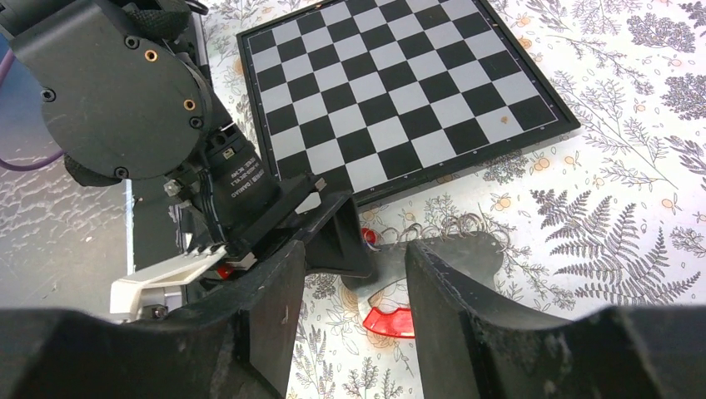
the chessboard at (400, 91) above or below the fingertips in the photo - Above
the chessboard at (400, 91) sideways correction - Right: 5.0 cm
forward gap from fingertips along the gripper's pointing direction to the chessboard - 27.5 cm
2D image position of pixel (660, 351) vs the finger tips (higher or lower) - Lower
